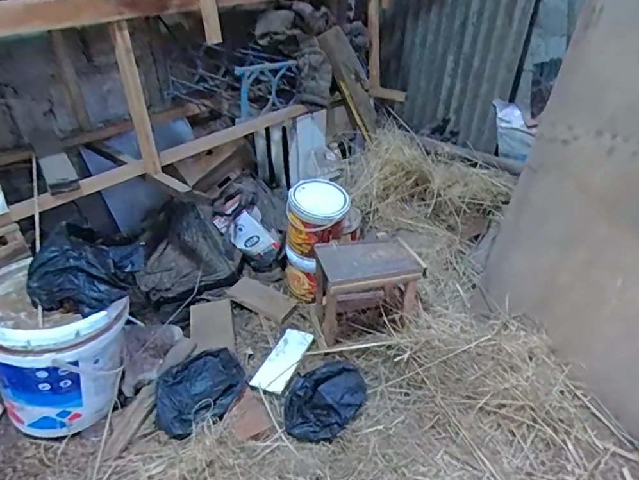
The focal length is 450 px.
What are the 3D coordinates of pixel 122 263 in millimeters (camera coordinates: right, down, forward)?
(-426, 51, 979)

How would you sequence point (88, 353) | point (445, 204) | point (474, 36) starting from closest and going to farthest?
1. point (88, 353)
2. point (445, 204)
3. point (474, 36)

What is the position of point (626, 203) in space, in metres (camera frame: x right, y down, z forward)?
(0.752, -0.090, 1.109)

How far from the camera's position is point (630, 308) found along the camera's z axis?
1.10 metres

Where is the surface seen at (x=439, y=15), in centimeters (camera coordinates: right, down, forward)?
(60.3, -113.1, 228.1)

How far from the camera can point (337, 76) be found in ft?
5.71

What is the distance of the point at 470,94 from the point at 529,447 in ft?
5.66

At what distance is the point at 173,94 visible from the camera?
1895mm

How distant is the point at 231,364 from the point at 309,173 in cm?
87.6

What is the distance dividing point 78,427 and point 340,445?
622mm

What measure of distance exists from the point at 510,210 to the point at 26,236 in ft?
4.08

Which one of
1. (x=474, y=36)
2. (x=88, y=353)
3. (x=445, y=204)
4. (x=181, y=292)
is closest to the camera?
(x=88, y=353)

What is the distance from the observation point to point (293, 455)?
3.458 feet

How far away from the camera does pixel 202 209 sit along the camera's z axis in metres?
1.59

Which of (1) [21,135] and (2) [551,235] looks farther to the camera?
(1) [21,135]

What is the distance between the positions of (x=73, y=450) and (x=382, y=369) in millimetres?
780

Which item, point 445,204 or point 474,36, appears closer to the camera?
point 445,204

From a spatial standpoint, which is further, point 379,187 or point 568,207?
point 379,187

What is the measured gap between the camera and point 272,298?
149.6 centimetres

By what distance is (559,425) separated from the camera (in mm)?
1076

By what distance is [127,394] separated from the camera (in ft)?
3.85

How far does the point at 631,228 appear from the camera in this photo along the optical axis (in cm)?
110.6

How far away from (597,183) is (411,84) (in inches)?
61.45
